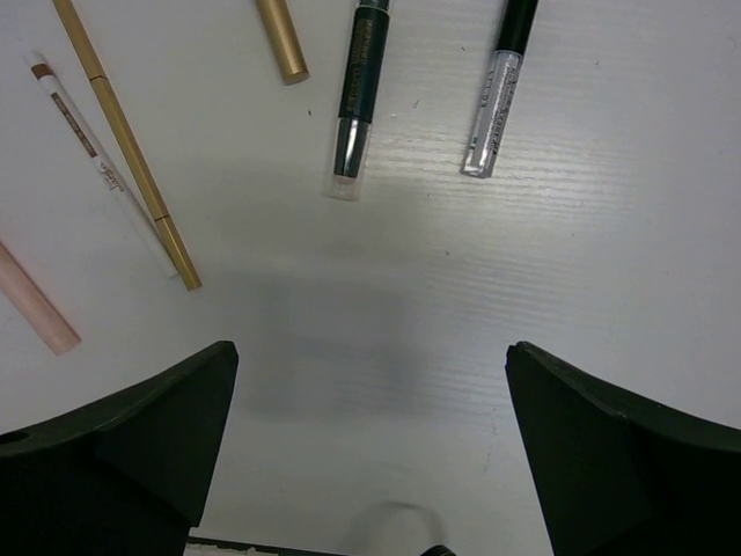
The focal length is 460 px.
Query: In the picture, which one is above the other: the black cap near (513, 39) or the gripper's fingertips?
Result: The black cap near (513, 39)
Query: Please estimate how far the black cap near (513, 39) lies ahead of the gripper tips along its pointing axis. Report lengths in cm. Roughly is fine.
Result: 13 centimeters
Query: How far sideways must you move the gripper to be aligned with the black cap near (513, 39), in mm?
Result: Right 64 millimeters
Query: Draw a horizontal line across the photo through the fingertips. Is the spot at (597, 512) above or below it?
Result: Below
